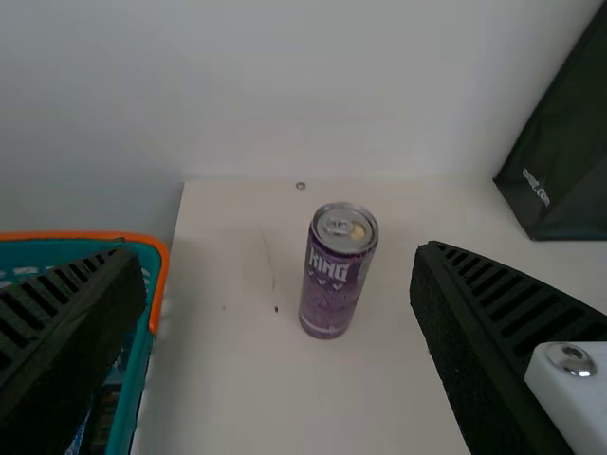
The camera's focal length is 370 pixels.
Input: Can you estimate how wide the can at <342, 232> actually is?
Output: about 5.1 centimetres
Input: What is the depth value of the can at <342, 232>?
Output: about 29.1 centimetres
